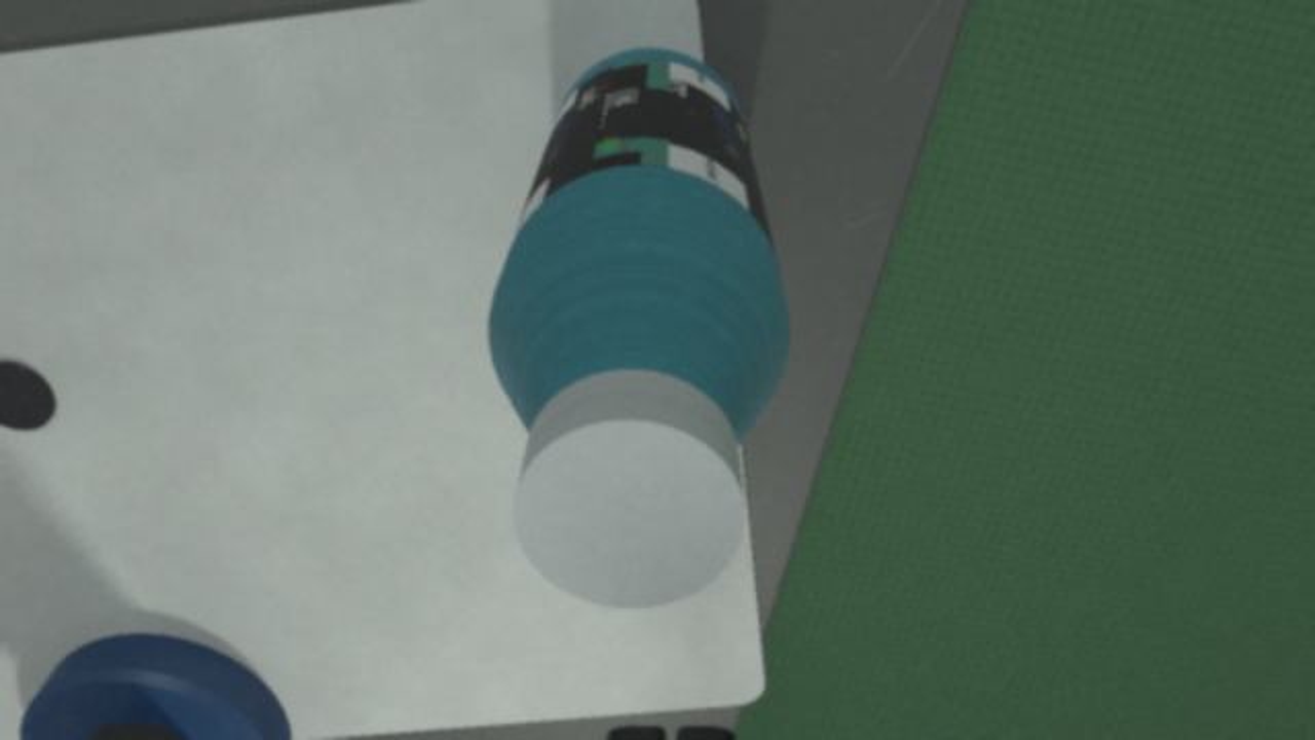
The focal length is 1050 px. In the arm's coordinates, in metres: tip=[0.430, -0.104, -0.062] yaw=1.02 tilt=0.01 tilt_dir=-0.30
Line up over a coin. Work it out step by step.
Coin: at (23, 397)
Where the gripper would land: (670, 577)
Error right in the picture ≈ -0.197 m
Error up in the picture ≈ -0.068 m, after correcting for the viewing angle (in raw pixels, the point is above the landing spot)
Picture right, in the arm's axes = (cos(yaw), sin(yaw)) = (cos(1.02), sin(1.02)) = (0.523, 0.852)
Picture up, in the arm's axes = (-sin(yaw), cos(yaw)) = (-0.852, 0.523)
Move = error right · picture right + error up · picture up = -0.197 · (0.523, 0.852) + (-0.068) · (-0.852, 0.523) = (-0.045, -0.203) m
Goal = tip + move = (0.430, -0.104) + (-0.045, -0.203) = (0.385, -0.307) m
Distance to move = √((-0.045)² + (-0.203)²) = 0.208 m
Lined up to begin with (within 0.02 m)? 0.208 ≥ 0.02, so no
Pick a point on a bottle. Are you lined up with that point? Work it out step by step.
Bottle: at (637, 331)
Where the gripper would land: (670, 577)
Error right in the picture ≈ -0.004 m
Error up in the picture ≈ 0.024 m
Picture right, in the arm's axes = (cos(yaw), sin(yaw)) = (cos(1.02), sin(1.02)) = (0.523, 0.852)
Picture up, in the arm's axes = (-sin(yaw), cos(yaw)) = (-0.852, 0.523)
Move = error right · picture right + error up · picture up = -0.004 · (0.523, 0.852) + 0.024 · (-0.852, 0.523) = (-0.023, 0.009) m
Goal = tip + move = (0.430, -0.104) + (-0.023, 0.009) = (0.407, -0.095) m
Distance to move = √((-0.023)² + 0.009²) = 0.025 m
Lined up (within 0.02 m)? 0.025 ≥ 0.02, so no
